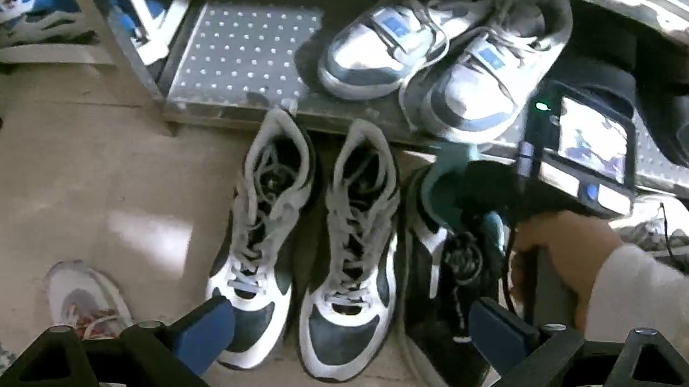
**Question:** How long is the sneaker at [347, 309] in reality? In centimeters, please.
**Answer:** around 23.8 cm

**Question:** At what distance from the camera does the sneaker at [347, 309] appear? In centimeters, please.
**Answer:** around 37.9 cm

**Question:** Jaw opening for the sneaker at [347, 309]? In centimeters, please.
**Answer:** around 7.2 cm

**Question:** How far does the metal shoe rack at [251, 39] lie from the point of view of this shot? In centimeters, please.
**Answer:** around 48.5 cm

